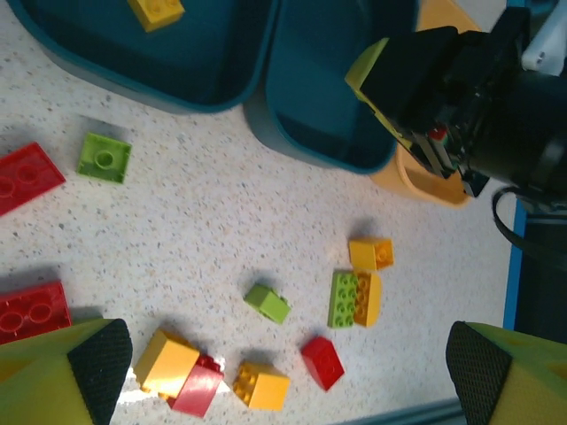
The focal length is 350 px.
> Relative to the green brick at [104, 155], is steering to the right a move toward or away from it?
away from
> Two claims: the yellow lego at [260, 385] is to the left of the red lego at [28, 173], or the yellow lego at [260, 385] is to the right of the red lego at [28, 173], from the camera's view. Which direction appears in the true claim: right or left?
right
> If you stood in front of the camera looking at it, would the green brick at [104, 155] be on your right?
yes
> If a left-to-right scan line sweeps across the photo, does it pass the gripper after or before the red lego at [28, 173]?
after
